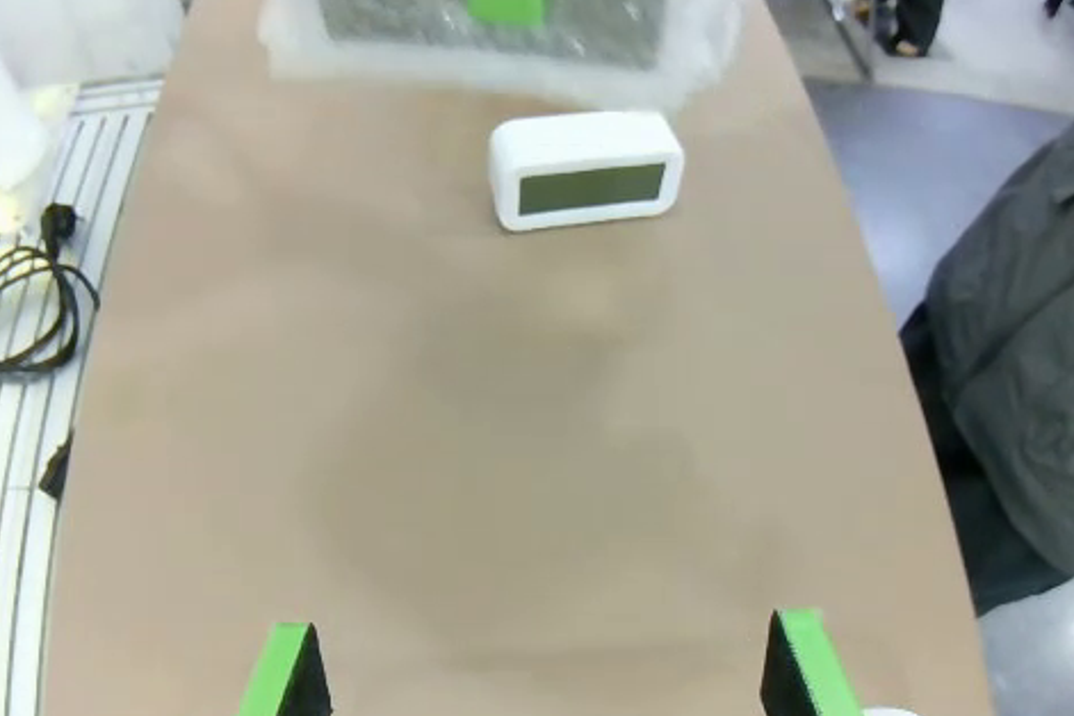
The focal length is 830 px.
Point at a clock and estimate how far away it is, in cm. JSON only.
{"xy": [589, 167], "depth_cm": 56.7}
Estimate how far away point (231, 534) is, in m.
0.488
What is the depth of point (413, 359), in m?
0.556
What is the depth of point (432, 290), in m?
0.583
